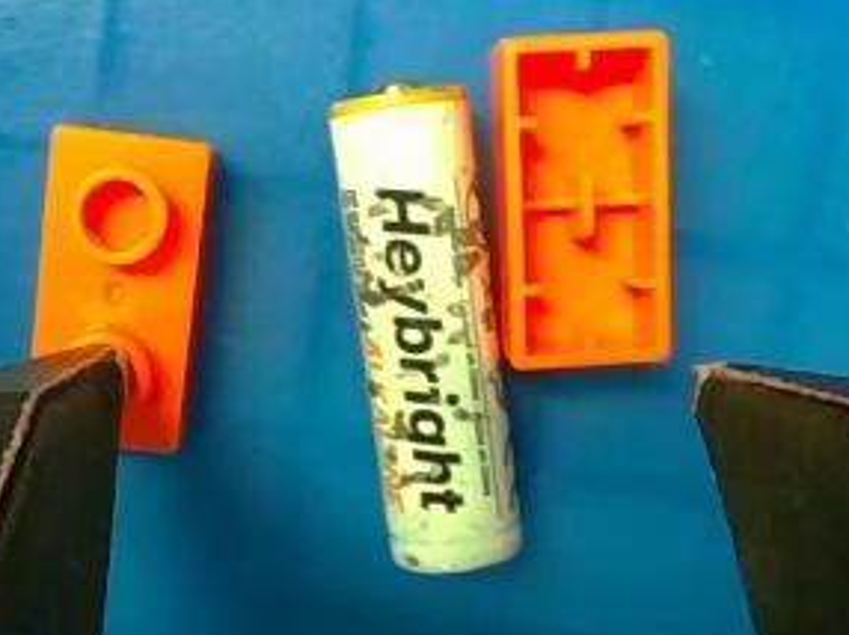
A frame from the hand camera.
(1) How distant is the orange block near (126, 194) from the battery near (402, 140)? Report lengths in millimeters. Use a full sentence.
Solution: The distance from the battery near (402, 140) to the orange block near (126, 194) is 28 mm.
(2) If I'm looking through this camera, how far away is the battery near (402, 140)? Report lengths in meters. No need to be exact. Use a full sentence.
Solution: Looking through the camera, the battery near (402, 140) is about 0.11 m away.
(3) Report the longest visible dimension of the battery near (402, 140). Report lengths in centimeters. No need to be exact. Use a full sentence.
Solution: Tip to tip, the battery near (402, 140) measures about 5 cm.
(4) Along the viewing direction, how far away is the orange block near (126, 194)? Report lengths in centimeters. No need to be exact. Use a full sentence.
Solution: From where the picture was taken, the orange block near (126, 194) is about 12 cm away.
